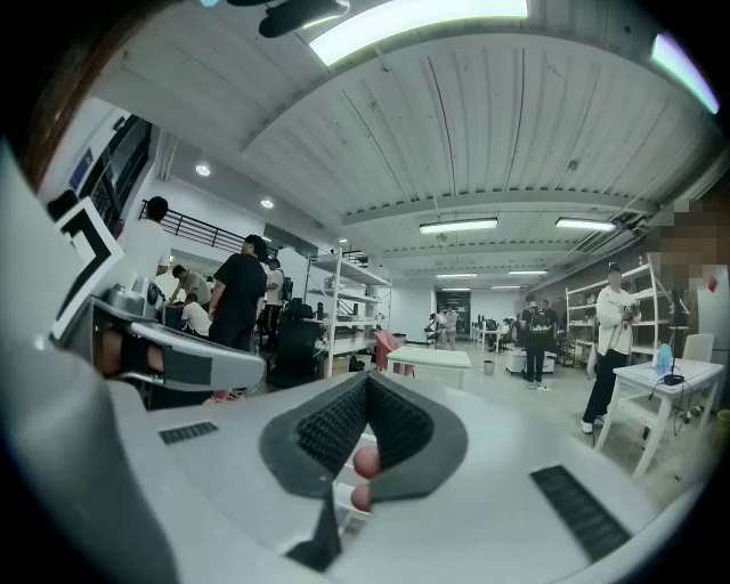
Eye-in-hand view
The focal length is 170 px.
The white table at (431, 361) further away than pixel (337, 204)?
Nope.
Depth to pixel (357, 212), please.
2.98 meters.
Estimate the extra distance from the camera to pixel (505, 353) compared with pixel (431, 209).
2.46 meters.
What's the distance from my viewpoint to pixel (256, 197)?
5.81 meters.
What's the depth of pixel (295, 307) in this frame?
2.10 meters.
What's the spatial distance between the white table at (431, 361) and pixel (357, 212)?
2.64 meters.
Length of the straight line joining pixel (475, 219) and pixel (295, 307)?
2.81 meters.
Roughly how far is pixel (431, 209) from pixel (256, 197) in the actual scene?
6.89 meters.
